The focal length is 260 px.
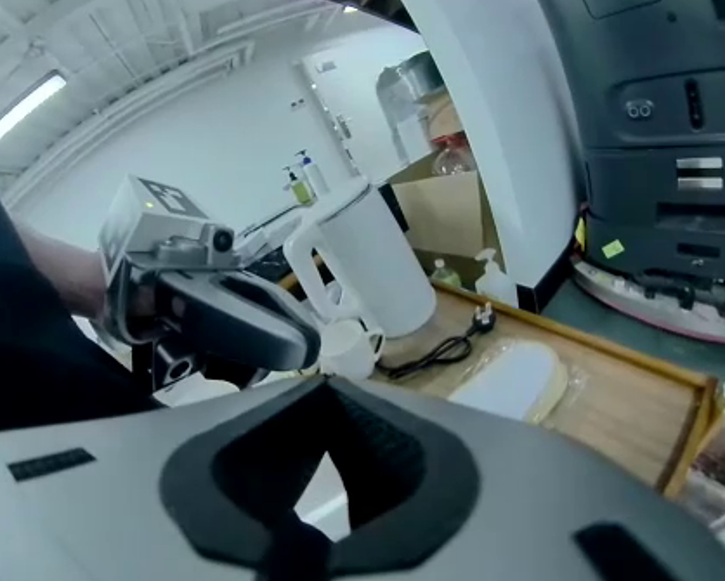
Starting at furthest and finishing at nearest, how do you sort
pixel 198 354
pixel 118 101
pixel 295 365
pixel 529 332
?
pixel 118 101 → pixel 529 332 → pixel 198 354 → pixel 295 365

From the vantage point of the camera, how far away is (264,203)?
288.6cm

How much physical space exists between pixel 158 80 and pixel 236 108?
95.1cm

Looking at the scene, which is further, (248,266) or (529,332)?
(248,266)

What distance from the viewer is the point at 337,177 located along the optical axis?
311.0cm

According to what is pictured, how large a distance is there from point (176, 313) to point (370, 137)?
3546 mm

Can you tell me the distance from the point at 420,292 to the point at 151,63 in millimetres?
3440

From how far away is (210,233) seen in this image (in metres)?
0.180

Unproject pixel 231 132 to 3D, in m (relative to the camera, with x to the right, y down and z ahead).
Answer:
(-1.514, -1.827, 2.487)

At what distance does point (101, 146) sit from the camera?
190.3 cm

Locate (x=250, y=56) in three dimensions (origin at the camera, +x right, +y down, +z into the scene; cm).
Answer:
(-123.4, -266.2, 212.2)

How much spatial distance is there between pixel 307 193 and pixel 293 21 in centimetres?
285.5

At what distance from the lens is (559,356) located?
0.956 ft

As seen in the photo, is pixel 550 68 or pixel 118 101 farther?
pixel 118 101

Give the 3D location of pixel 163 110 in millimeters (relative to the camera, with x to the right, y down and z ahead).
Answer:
(-2280, -2045, 2084)

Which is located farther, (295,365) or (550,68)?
(550,68)

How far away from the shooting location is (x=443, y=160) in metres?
1.118

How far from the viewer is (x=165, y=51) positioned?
5.114 ft

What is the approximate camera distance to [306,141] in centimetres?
283.6

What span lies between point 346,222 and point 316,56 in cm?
361.0

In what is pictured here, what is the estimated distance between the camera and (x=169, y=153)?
2289mm

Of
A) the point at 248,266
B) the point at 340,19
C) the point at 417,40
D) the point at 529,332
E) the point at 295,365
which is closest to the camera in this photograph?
the point at 295,365

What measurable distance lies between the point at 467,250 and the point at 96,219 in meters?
3.788
